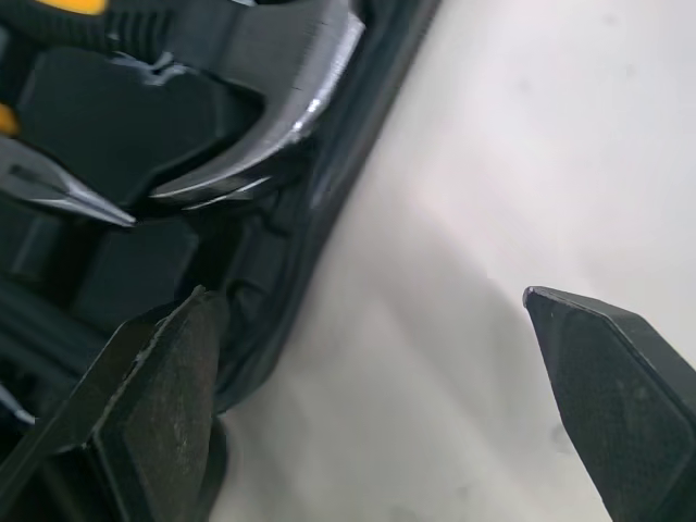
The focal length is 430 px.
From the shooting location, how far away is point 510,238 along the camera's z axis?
0.121 m

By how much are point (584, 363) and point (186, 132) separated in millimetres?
113

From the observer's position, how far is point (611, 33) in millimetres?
123

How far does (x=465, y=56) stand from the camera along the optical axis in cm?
13.0

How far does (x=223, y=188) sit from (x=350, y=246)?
4.1cm

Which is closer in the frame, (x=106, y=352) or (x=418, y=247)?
(x=106, y=352)

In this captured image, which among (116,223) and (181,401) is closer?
(181,401)

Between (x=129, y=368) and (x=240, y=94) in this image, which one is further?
(x=240, y=94)

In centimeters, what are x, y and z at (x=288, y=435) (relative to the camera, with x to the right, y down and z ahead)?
(-1.8, 5.2, 12.8)

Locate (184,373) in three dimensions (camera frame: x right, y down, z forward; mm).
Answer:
(-28, 19, 72)

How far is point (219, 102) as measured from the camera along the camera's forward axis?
118mm

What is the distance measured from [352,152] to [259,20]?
1.80 inches

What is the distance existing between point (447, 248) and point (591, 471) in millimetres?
66

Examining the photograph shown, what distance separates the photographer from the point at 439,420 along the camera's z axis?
11.9cm

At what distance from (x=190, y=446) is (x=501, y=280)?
0.089 metres

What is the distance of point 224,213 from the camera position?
0.120 metres

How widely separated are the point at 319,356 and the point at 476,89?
3.71 inches

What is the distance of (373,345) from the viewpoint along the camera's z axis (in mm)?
126

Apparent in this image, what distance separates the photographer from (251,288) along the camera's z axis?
0.120 m

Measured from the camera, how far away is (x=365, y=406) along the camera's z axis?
0.124 meters

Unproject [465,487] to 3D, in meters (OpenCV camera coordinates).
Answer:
(0.032, 0.061, 0.115)
